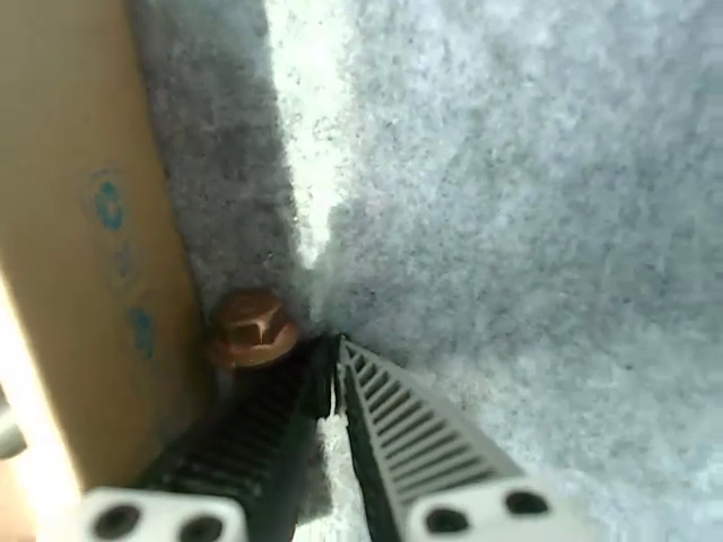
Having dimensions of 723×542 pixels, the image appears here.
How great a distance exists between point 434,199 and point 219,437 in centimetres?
5.9

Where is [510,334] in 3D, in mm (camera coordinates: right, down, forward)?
(33, 14, 113)

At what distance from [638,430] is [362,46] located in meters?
0.11

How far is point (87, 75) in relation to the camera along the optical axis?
7.1cm

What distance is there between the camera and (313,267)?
10.6 cm

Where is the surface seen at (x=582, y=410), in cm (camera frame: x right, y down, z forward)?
(5.2, 3.3, 12.2)

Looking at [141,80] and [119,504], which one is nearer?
[119,504]

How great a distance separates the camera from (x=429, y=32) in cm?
8.7

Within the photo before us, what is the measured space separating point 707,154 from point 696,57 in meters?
0.02

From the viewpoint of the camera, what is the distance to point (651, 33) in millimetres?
88

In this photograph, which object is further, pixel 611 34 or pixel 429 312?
pixel 429 312

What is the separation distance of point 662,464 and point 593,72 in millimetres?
99

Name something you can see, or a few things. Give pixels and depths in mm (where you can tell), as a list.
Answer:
- cardboard box (79, 226)
- copper-headed bolt (251, 329): 100 mm

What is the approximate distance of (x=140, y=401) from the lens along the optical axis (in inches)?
3.16

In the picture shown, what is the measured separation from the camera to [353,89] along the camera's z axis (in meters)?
0.09

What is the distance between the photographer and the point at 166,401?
0.09m

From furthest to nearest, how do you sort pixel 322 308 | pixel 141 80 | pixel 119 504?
pixel 322 308, pixel 141 80, pixel 119 504

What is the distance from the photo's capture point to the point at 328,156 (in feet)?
0.32
